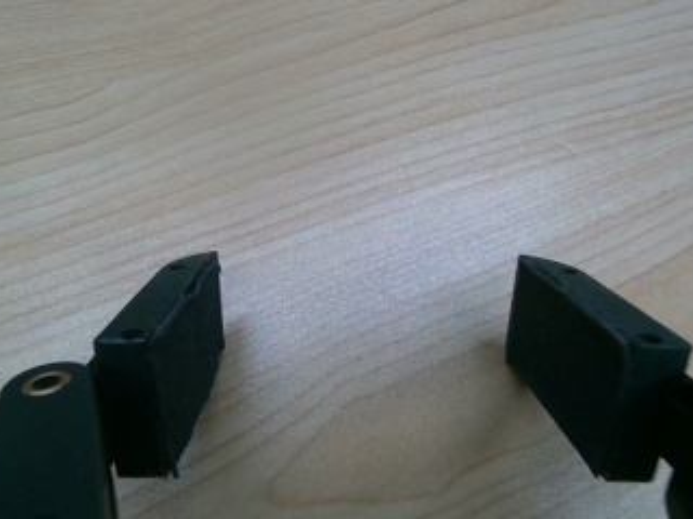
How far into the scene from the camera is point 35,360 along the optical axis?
0.100 m

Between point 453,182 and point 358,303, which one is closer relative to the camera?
point 358,303

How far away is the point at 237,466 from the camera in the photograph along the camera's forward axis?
3.63 inches

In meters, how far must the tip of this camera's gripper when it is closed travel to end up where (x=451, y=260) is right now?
0.024

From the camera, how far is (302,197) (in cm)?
12.7

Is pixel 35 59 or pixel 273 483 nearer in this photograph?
pixel 273 483

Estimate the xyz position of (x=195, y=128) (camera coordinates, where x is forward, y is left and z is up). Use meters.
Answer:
(0.138, 0.045, 0.039)

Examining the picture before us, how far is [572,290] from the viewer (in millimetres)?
77

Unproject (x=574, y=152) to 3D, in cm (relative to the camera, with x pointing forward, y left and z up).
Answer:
(14.0, -6.6, 3.1)

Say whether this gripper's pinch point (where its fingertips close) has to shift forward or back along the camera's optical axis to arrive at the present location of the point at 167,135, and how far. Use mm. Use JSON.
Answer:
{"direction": "forward", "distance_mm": 22}

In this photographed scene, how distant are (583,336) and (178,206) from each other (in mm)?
99

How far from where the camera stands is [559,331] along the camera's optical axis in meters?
0.077

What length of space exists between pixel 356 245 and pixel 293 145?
3.8 cm

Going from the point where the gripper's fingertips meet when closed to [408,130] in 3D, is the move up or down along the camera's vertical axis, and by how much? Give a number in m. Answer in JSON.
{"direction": "up", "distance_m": 0.046}

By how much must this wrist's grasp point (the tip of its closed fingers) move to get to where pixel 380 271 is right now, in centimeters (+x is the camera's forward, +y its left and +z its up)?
(0.3, -0.5, 0.5)

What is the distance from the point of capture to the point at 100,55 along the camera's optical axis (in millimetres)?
153

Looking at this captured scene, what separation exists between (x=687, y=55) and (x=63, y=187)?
20.4 centimetres

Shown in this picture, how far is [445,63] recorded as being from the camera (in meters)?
0.157

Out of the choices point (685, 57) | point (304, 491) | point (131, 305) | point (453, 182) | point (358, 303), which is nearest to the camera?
point (131, 305)

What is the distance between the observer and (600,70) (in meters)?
0.159

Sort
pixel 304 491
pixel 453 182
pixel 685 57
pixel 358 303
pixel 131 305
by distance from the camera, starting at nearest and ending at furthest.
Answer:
pixel 131 305 → pixel 304 491 → pixel 358 303 → pixel 453 182 → pixel 685 57

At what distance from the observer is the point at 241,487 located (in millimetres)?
90

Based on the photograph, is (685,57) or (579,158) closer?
(579,158)

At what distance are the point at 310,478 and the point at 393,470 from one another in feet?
0.054

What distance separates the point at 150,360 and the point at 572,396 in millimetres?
63

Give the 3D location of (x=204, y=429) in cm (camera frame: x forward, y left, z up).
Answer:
(9.5, 2.9, -3.5)

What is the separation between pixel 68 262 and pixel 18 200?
2.7cm
